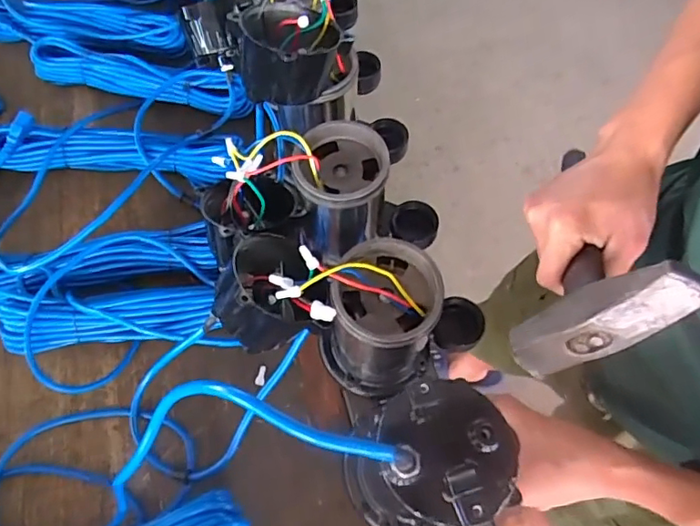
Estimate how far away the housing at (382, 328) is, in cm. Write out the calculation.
Endpoints: (384, 237), (384, 394)
Real span ≈ 14.5 cm
Apparent span = 394 - 237 = 157 px
Focal length ≈ 530 px
Distance = focal length * real span / apparent span = 530 * 14.5 / 157 = 48.9 cm
